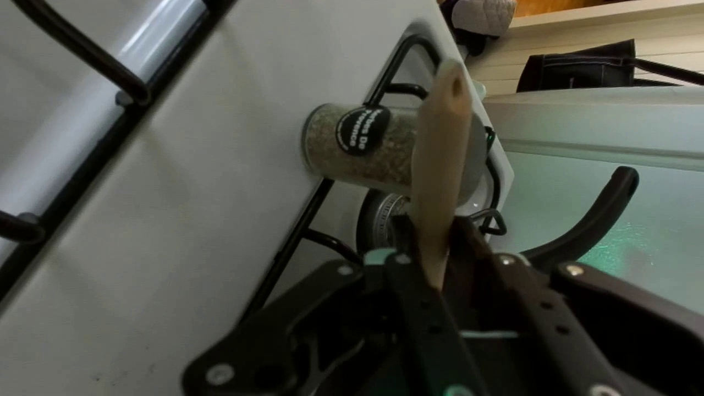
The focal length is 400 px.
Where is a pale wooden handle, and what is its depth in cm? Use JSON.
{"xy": [446, 108], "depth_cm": 12.1}
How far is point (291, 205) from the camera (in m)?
0.228
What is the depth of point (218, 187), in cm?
19.3
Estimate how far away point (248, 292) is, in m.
0.217
